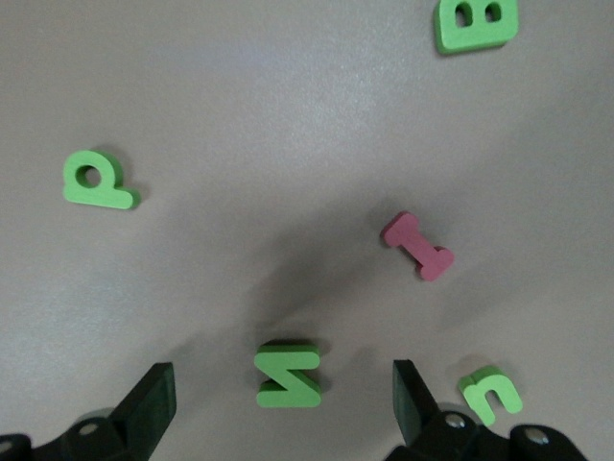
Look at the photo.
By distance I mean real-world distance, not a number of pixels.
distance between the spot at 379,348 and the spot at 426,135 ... 4 inches
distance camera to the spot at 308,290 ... 7 inches
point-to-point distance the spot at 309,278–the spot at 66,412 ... 6 inches
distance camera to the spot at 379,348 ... 7 inches
